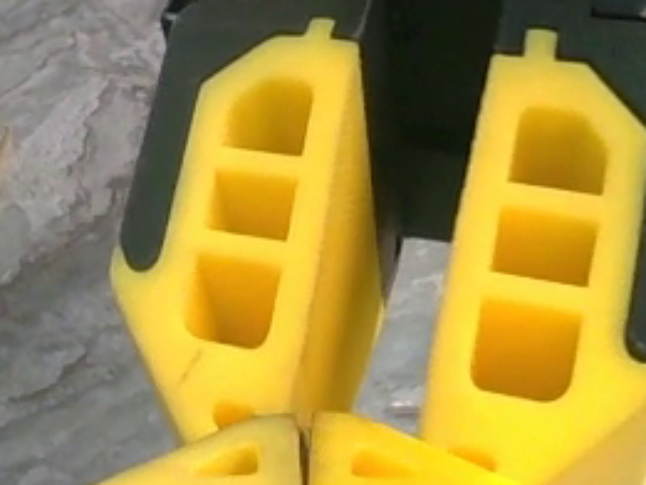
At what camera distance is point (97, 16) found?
67.0 centimetres

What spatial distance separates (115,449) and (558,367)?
0.307m

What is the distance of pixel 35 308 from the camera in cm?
44.3

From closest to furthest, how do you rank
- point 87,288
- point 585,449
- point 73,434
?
1. point 585,449
2. point 73,434
3. point 87,288

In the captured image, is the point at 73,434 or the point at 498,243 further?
the point at 73,434

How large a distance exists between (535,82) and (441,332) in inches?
1.24

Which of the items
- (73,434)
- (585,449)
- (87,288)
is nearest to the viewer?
(585,449)

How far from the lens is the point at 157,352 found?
0.367ft

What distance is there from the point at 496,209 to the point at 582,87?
1.8 centimetres

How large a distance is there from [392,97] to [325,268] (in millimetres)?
41

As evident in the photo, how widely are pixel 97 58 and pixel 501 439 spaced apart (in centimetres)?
56.7

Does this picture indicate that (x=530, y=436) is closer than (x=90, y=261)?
Yes

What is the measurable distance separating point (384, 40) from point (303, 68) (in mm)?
22

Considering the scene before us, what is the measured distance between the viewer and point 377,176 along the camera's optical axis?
0.142m

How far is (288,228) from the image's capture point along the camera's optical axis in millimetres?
120

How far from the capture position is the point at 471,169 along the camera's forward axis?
0.111 m

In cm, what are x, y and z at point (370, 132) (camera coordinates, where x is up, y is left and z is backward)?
(1.5, -0.6, -13.4)

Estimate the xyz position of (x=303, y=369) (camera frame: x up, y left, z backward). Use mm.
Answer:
(-14, 2, -112)

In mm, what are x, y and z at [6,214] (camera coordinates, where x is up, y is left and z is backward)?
(15, 161, -491)

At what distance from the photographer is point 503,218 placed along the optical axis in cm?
11.0

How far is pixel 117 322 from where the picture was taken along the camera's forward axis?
44.1cm

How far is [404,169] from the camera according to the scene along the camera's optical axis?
163 mm

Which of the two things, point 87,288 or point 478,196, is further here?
point 87,288
